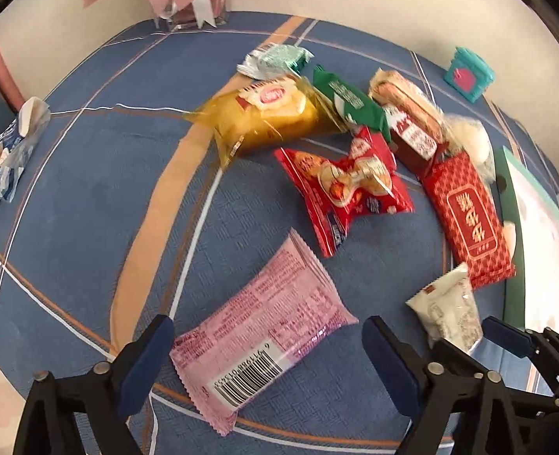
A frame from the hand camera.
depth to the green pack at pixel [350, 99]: 151 mm
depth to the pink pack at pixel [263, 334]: 110 mm
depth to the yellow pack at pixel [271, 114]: 130 mm
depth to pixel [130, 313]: 110 mm
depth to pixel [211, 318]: 115 mm
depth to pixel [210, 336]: 110 mm
